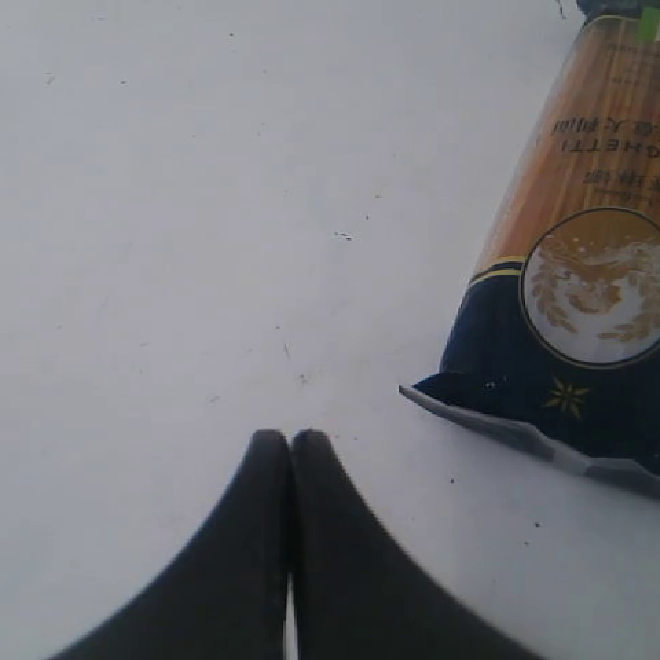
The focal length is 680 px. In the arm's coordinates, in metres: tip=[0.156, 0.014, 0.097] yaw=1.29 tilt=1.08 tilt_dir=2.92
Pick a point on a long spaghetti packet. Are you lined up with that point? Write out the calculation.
Long spaghetti packet: pixel (608, 260)
Going straight down, the gripper lands at: (333, 648)
Error right in the picture ≈ 0.108 m
Error up in the picture ≈ 0.119 m
Picture right, in the arm's axes = (cos(yaw), sin(yaw)) = (cos(1.29), sin(1.29)) = (0.277, 0.961)
Picture up, in the arm's axes = (-sin(yaw), cos(yaw)) = (-0.961, 0.277)
Move = error right × picture right + error up × picture up = 0.108 × (0.277, 0.961) + 0.119 × (-0.961, 0.277) = (-0.084, 0.137) m
Goal = tip + move = (0.156, 0.014) + (-0.084, 0.137) = (0.072, 0.151) m
Length of the move = √((-0.084)² + 0.137²) = 0.161 m
Lined up (within 0.02 m)? 0.161 ≥ 0.02, so no
